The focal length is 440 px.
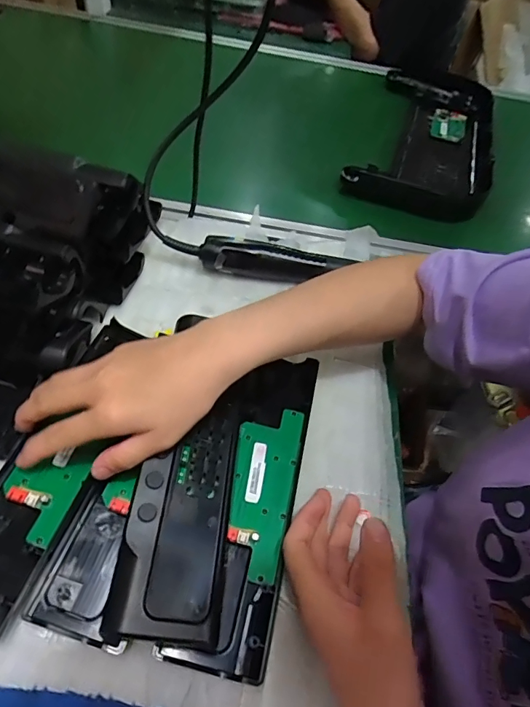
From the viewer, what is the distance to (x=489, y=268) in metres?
0.327

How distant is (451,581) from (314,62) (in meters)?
0.993

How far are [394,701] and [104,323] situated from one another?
0.368 meters

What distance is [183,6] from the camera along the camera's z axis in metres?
0.985

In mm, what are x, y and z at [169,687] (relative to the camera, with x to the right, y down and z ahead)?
(-58, 204, 269)

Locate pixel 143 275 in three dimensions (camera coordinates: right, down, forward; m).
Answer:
(-0.132, -0.085, 0.480)

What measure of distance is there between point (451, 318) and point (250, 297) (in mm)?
211

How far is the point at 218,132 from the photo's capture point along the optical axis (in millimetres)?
1087

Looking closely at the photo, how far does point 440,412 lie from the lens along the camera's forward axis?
1094 millimetres

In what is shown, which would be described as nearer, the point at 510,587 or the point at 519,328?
the point at 510,587

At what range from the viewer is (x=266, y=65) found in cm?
91.6

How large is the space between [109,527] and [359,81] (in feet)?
3.229

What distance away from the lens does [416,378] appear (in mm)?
1111

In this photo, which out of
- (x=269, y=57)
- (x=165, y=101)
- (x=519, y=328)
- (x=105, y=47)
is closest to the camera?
(x=519, y=328)

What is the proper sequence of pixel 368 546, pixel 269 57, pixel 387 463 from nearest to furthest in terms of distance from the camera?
pixel 368 546 < pixel 387 463 < pixel 269 57

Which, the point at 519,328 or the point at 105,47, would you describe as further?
the point at 105,47

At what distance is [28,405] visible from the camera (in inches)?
12.74

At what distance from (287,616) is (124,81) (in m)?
1.253

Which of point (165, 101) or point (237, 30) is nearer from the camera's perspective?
point (237, 30)

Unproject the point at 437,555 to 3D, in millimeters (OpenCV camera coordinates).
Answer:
(134, 157, 344)

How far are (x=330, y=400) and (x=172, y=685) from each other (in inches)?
9.52

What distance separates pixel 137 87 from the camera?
1132 mm

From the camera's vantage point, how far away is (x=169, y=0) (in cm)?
99.6
